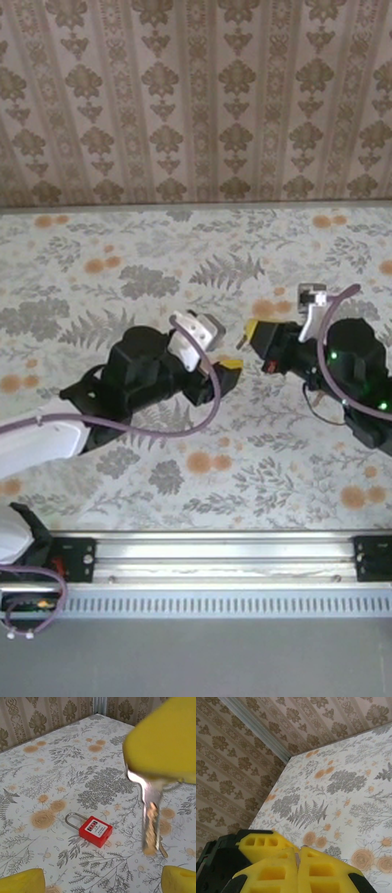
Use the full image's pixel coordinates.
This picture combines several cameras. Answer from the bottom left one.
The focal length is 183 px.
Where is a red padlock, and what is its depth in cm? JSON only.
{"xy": [95, 831], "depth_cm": 30.3}
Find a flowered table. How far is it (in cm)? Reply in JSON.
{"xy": [3, 795], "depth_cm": 38.2}
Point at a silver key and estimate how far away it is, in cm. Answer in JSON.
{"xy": [150, 823], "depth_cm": 8.3}
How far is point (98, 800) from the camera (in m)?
0.383
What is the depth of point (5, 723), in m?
0.504
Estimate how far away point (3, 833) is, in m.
0.318
